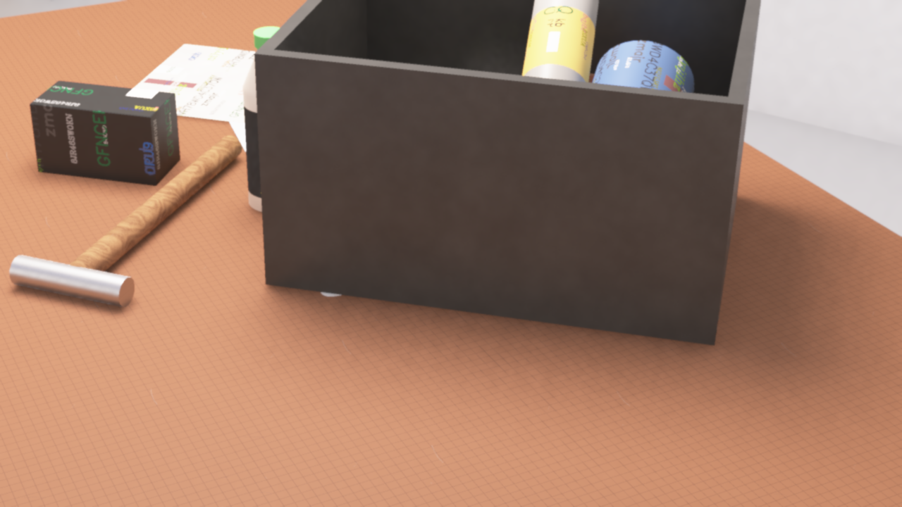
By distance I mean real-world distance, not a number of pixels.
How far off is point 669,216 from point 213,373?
39.3 centimetres

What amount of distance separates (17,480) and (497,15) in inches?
26.19

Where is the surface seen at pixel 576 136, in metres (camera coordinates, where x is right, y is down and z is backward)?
(0.101, -0.094, -1.190)

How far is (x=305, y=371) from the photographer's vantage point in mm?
1209

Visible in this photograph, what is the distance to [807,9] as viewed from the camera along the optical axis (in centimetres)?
392.6

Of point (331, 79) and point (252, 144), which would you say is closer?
point (331, 79)

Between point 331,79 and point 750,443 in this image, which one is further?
point 331,79

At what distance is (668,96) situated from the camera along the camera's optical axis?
115.7cm

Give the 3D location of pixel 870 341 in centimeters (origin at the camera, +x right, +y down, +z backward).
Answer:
(35.8, 7.6, -126.4)

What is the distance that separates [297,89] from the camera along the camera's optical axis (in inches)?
48.40

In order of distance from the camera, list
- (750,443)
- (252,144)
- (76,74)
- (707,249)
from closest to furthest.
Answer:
(750,443)
(707,249)
(252,144)
(76,74)

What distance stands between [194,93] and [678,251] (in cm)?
71.8

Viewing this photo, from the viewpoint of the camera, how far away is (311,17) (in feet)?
4.333

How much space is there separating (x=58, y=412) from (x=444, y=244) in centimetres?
34.7

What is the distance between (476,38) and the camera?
148.1 cm

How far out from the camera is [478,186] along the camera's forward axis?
123.3cm

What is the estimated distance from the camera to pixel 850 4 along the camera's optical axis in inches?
151.84
